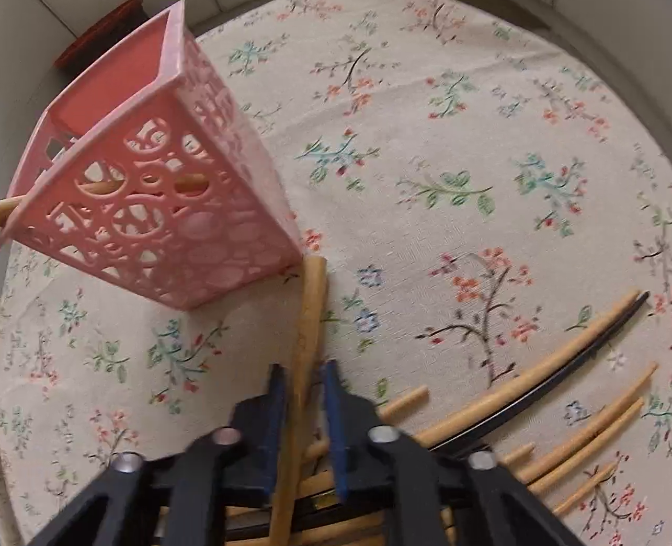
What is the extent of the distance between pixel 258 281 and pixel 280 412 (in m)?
0.068

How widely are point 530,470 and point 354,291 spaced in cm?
10.4

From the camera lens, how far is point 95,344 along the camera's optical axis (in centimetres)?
15.2

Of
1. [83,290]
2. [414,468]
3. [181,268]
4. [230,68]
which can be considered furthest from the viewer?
[230,68]

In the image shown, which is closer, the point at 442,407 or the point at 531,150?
the point at 442,407

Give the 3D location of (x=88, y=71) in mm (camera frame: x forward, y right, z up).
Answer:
(80, -93, 83)

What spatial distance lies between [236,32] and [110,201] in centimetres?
23.9

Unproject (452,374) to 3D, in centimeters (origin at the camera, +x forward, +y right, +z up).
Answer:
(11.3, 4.5, -3.8)

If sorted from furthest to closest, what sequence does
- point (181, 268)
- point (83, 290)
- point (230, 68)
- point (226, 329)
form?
point (230, 68) > point (83, 290) > point (226, 329) > point (181, 268)

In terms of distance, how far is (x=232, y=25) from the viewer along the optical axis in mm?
216

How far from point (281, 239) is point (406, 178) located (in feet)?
0.223

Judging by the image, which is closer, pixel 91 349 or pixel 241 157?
pixel 241 157

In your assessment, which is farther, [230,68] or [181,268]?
[230,68]

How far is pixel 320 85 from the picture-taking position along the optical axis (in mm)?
178

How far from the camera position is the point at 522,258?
12.2cm

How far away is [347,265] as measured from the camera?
5.39 inches

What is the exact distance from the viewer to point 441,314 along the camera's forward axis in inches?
4.80

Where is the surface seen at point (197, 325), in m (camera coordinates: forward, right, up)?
(0.142, -0.065, -0.024)

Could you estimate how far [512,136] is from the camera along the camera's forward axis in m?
0.143

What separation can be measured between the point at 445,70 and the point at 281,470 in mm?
232

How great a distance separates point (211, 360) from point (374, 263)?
0.084 m

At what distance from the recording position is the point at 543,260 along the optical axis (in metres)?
0.120

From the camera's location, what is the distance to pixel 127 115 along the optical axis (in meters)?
0.049
